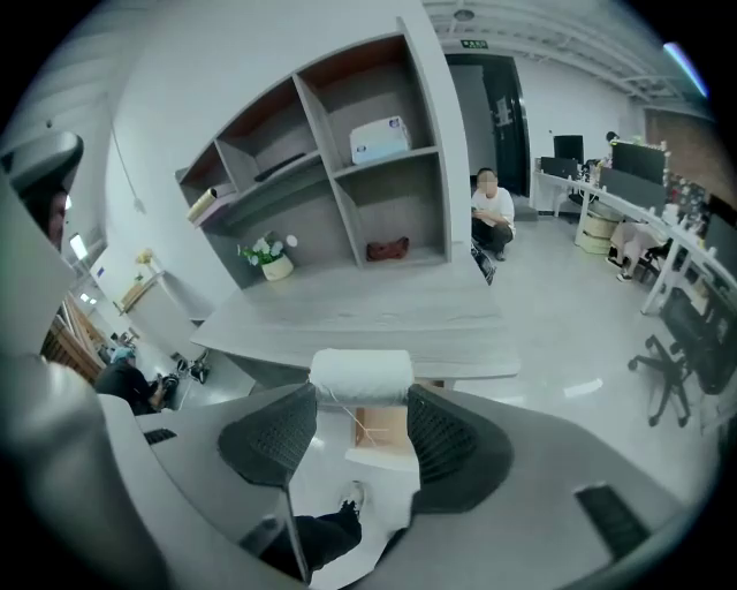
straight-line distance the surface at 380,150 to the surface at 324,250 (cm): 40.3
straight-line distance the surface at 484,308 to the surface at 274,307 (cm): 54.5
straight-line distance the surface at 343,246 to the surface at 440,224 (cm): 33.2
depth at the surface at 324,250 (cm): 63.7
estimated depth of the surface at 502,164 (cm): 213.3
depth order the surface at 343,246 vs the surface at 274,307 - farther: surface at 343,246
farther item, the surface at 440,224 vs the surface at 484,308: surface at 440,224
